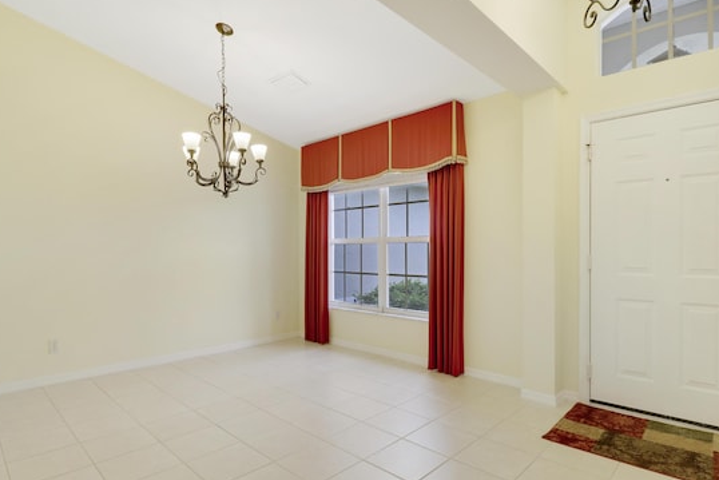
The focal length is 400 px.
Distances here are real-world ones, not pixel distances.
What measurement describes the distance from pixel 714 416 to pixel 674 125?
2.05m

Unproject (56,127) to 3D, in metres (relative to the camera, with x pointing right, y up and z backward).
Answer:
(-2.94, 1.08, -3.94)

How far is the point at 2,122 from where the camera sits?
3660mm

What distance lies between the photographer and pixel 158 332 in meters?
4.49

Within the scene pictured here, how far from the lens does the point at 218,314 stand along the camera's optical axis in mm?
4992

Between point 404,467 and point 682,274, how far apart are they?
2.36 meters

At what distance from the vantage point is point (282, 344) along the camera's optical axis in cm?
539

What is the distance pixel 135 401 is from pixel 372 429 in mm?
2091

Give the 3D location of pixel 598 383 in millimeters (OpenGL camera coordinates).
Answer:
(1930, -1160, -3144)

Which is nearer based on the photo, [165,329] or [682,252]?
[682,252]

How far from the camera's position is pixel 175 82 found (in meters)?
4.56

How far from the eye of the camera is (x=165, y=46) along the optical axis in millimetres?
3935

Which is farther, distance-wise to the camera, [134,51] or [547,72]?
[134,51]

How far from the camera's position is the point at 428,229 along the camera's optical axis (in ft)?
14.5

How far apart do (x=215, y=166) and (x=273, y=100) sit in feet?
3.75

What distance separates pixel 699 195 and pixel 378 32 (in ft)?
8.59

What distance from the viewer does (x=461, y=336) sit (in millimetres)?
3907

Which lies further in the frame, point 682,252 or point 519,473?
point 682,252

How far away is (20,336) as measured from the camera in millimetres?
3672

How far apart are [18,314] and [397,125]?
4.12 m

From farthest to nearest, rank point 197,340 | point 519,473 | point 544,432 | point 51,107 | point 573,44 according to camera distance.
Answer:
1. point 197,340
2. point 51,107
3. point 573,44
4. point 544,432
5. point 519,473

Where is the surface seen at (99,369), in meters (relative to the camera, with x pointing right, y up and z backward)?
(-2.67, -1.34, -4.07)

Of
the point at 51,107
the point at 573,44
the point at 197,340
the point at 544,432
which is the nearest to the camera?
the point at 544,432
